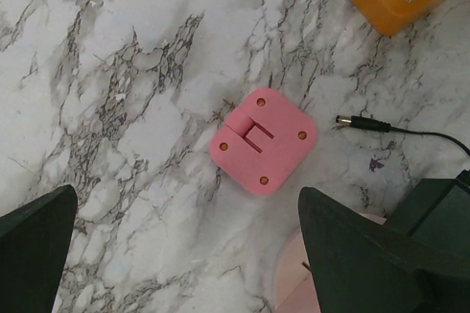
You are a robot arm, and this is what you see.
Width of the pink socket block at [268, 136] greater than 100 millimetres? Write 1 for yes and 0 for no.
0
Give the depth of the pink socket block at [268, 136] relative to the camera. Use millimetres. Roughly is fine. Write numbers in words.
two hundred fifty-seven millimetres
